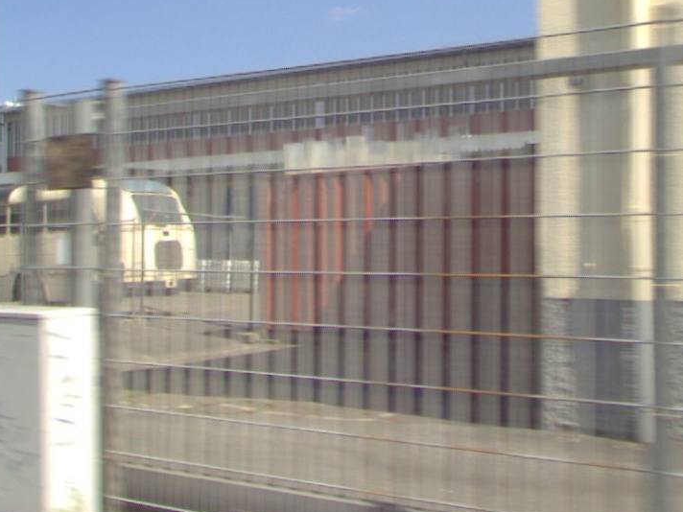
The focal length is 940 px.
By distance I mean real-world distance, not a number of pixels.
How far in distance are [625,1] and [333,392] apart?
501cm

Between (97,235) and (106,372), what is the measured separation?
821 millimetres

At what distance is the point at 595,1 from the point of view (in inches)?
269

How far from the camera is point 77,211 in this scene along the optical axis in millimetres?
4652

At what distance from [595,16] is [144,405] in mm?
5463

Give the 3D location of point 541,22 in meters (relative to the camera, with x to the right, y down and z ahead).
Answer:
(1.50, -1.69, 6.98)

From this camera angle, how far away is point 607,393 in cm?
678

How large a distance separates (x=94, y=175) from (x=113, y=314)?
0.62 m

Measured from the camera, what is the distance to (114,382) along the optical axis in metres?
4.33

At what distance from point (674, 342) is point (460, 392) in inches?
264

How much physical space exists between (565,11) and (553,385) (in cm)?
267

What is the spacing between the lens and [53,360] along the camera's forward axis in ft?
12.6

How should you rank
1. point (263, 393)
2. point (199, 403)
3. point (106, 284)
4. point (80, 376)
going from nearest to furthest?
point (80, 376), point (106, 284), point (199, 403), point (263, 393)

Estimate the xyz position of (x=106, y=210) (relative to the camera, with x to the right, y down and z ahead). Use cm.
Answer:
(-107, -20, 433)

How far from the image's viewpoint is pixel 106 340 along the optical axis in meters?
4.32

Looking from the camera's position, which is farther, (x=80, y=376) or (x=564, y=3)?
(x=564, y=3)

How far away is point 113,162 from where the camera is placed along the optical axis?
170 inches

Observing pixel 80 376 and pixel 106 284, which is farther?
pixel 106 284

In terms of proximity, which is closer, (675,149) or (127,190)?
(675,149)

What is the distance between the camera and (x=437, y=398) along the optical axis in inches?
364

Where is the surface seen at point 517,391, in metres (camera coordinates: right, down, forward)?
(1.39, 1.03, 7.43)

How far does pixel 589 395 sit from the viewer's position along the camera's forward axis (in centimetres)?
688

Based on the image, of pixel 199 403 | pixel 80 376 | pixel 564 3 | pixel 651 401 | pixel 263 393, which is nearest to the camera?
pixel 80 376
